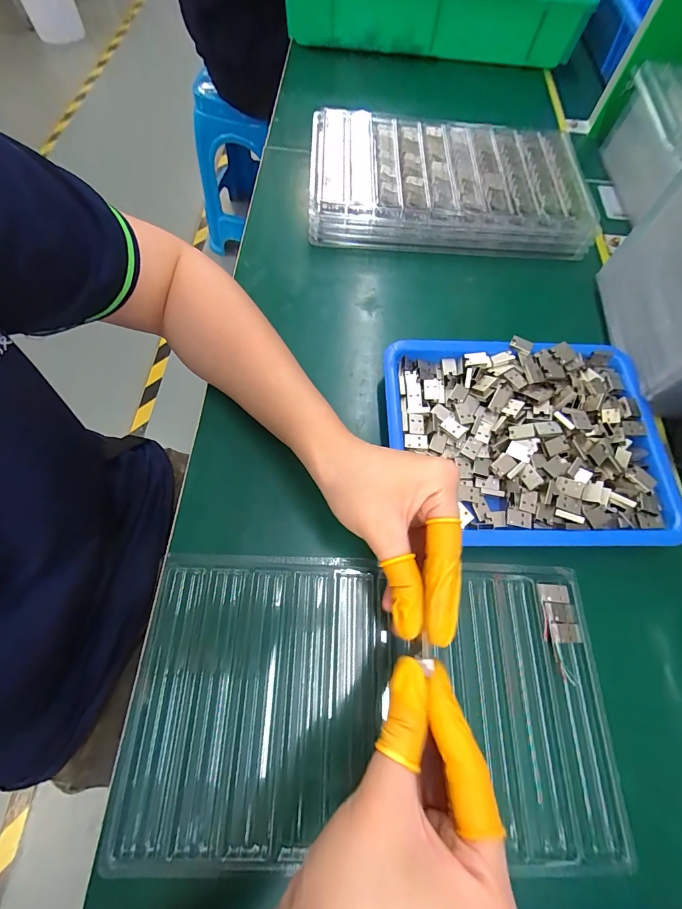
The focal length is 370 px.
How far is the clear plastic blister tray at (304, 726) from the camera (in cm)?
23.7
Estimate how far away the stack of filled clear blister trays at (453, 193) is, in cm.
41.4
